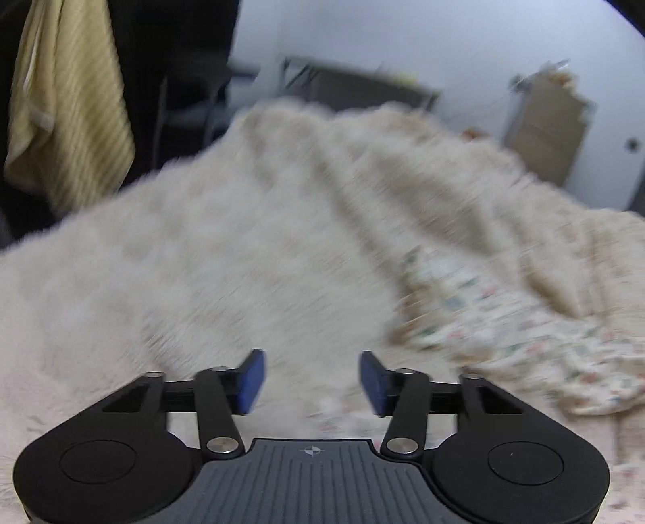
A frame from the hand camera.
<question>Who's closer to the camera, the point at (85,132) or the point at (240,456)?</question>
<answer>the point at (240,456)</answer>
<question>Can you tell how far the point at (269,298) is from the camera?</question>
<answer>around 28.2 centimeters</answer>
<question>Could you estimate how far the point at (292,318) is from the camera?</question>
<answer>around 27.2 centimeters</answer>
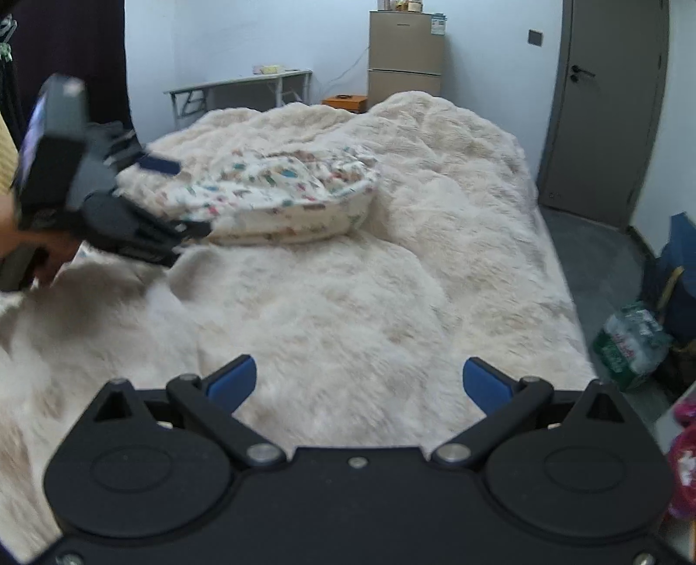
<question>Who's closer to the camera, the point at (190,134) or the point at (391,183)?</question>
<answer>the point at (391,183)</answer>
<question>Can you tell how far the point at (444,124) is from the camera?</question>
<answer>around 60.0 centimeters</answer>
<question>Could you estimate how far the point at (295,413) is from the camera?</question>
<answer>around 16.3 centimeters</answer>
